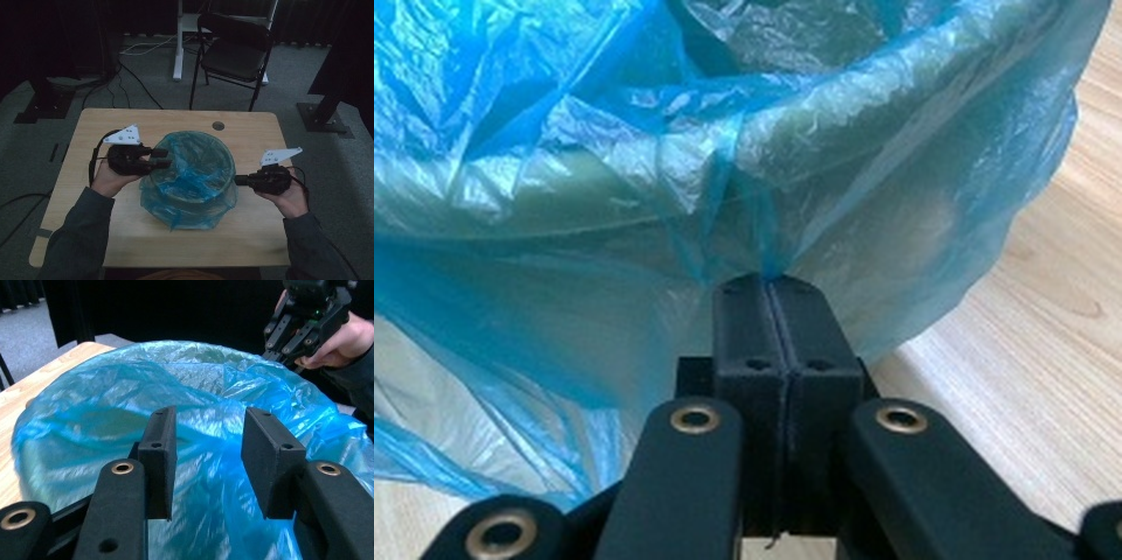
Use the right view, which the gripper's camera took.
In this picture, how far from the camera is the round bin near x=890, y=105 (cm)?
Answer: Estimated at 9.5 cm.
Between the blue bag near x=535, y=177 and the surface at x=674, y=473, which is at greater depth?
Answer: The blue bag near x=535, y=177, by depth.
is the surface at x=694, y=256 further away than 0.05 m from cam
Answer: Yep.
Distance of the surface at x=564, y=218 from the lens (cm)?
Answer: 9.0 cm, roughly.
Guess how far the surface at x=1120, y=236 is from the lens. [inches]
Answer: Depth: 12.4 in.
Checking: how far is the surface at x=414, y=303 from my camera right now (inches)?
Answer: 4.0 in or so.
